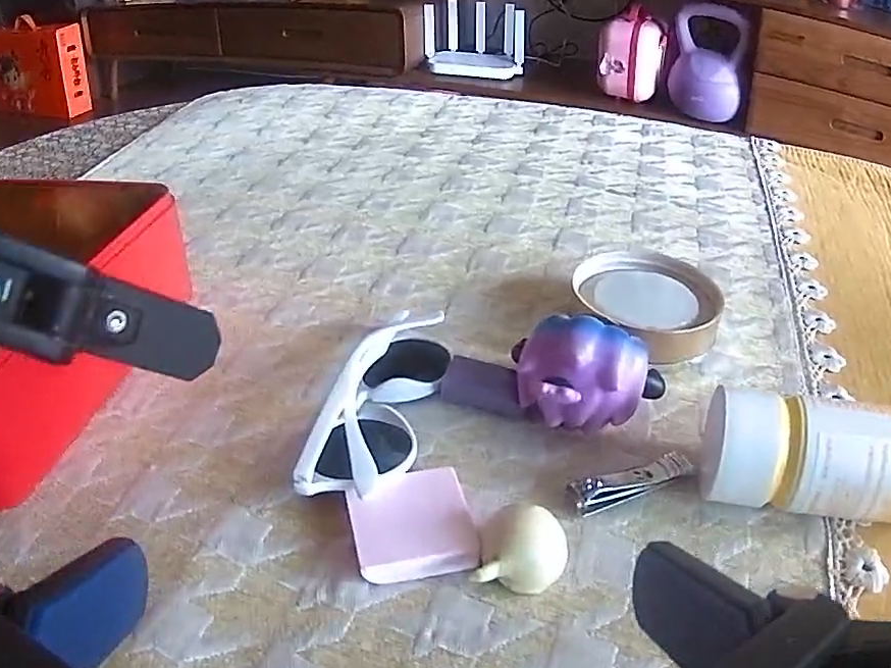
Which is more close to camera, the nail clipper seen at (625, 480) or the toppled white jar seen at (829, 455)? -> the toppled white jar
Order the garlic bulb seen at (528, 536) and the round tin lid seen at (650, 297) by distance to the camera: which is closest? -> the garlic bulb
